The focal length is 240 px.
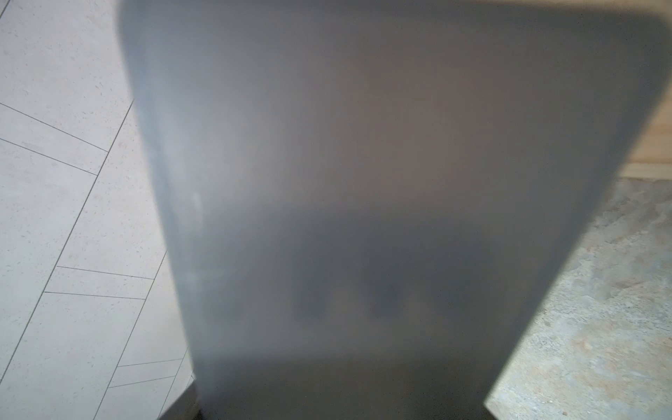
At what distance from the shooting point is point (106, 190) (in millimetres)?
375

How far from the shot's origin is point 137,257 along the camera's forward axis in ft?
1.396

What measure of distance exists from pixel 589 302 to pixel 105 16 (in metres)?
0.695

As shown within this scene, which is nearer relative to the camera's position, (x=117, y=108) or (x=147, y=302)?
(x=117, y=108)

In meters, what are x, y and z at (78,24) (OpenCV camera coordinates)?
(-0.329, -0.248, 0.315)

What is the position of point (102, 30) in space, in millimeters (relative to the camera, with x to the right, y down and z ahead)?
(-312, -253, 332)

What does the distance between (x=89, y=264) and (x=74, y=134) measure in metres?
0.186

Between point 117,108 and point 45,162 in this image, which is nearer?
point 45,162

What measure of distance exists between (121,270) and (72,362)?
0.510ft

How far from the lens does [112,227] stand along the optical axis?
1.280 feet

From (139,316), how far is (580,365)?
25.87 inches

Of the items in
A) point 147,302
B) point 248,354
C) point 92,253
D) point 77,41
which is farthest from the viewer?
point 147,302

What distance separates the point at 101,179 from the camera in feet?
1.206

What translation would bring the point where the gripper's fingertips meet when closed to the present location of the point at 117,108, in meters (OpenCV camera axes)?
(-0.319, -0.215, 0.267)

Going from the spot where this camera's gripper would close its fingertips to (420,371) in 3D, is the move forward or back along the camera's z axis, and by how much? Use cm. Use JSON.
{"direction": "back", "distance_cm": 5.1}

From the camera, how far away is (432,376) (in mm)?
45

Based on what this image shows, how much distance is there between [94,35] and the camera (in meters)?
0.327

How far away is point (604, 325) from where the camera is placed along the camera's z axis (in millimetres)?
246

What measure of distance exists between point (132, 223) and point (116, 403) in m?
0.335

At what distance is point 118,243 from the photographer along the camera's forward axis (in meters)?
0.401

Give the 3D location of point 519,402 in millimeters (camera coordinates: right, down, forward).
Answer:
(219, 188, 265)

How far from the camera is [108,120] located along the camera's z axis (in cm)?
35.8

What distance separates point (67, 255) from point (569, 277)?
0.679 m

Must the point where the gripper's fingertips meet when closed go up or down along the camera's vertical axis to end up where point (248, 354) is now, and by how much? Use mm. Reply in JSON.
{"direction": "up", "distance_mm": 28}

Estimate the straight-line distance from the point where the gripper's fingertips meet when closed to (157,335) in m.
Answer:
0.542

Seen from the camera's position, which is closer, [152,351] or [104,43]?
[104,43]

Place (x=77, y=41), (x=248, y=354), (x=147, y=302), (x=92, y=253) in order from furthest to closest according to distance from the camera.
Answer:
(x=147, y=302) → (x=92, y=253) → (x=77, y=41) → (x=248, y=354)
